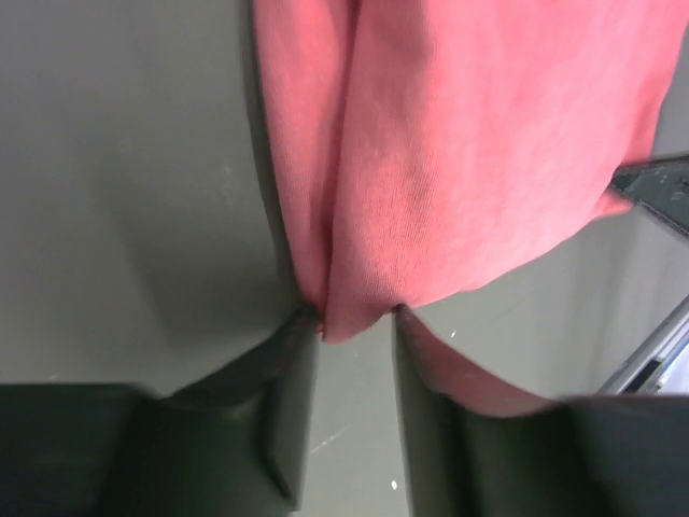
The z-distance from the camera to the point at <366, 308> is 0.136m.
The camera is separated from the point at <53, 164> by 0.092m.
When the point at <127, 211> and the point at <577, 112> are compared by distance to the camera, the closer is the point at <127, 211>.
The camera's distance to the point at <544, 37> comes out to 0.139m.
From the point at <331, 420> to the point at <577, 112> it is 0.165m.
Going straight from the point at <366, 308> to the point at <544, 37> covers 0.108m.
